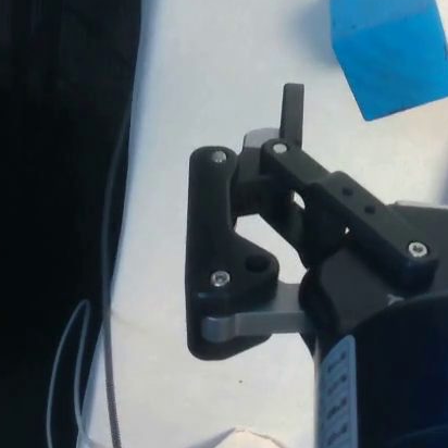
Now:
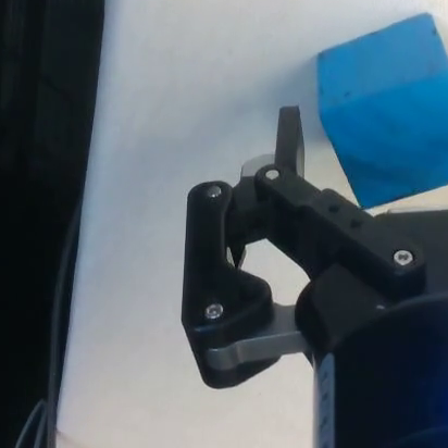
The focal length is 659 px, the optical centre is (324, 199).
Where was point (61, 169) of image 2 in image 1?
[84, 92]
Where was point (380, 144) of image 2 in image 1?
[379, 67]
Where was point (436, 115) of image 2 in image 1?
[424, 44]
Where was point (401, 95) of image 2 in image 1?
[397, 27]
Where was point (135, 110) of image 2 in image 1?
[180, 38]
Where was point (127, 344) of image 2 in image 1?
[170, 236]
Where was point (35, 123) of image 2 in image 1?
[60, 48]
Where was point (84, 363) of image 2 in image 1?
[134, 252]
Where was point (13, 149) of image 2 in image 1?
[40, 73]
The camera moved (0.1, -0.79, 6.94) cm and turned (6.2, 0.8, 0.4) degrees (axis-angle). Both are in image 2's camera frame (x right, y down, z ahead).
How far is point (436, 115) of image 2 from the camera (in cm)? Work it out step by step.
Match in image 1: (424, 44)
Lens distortion: small
Without the rotation = (424, 44) rotated by (-6.2, -0.8, -0.4) degrees = (412, 117)
Parallax in x = 412 − 436 = -24 px
Pixels from centre = 412 − 324 = 88 px
Depth = (focal length × move right − pixels from centre × move ahead) / parallax = (659 × 0.1 − 88 × 6.94) / (-24) = (65.9 − 610.72) / (-24) = -544.82 / (-24) = 22.7 cm
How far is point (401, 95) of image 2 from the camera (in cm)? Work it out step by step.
Match in image 1: (397, 27)
Lens distortion: small
Without the rotation = (397, 27) rotated by (-6.2, -0.8, -0.4) degrees = (385, 101)
Parallax in x = 385 − 401 = -16 px
Pixels from centre = 385 − 324 = 61 px
Depth = (focal length × move right − pixels from centre × move ahead) / parallax = (659 × 0.1 − 61 × 6.94) / (-16) = (65.9 − 423.34) / (-16) = -357.44 / (-16) = 22.3 cm
